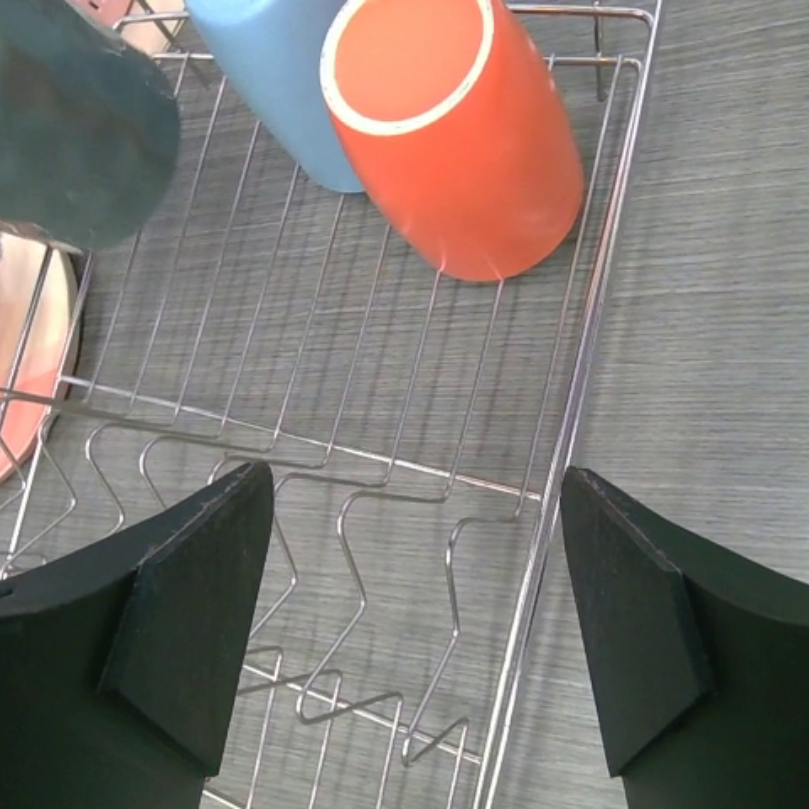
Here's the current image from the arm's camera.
If the arm is centered on the dark grey mug at [31, 125] and needs to be centered on the orange round mug at [450, 118], does it move left or right in the camera view?
right
If your gaze crosses the photo side to side and lands on the dark grey mug at [31, 125] earlier than the orange round mug at [450, 118], which edge is it heading toward, left or right?
right
